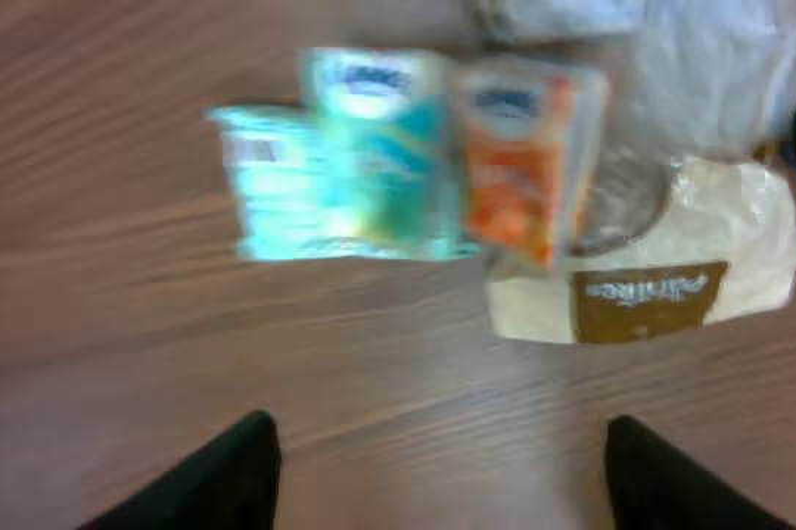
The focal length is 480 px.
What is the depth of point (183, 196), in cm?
24.7
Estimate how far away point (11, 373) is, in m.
0.31
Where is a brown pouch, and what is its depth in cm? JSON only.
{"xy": [705, 271], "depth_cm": 20.5}
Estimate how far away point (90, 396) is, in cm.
31.4
